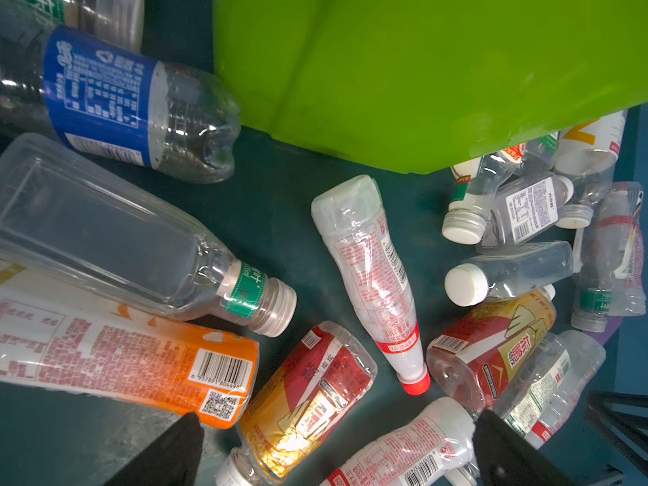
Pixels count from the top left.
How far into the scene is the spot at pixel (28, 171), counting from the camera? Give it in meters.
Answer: 0.131 meters.
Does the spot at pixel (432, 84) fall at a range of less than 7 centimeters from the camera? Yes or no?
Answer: No.
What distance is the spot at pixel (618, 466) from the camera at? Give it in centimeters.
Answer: 46.4 centimeters.
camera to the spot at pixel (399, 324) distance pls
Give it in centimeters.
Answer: 21.8 centimeters.
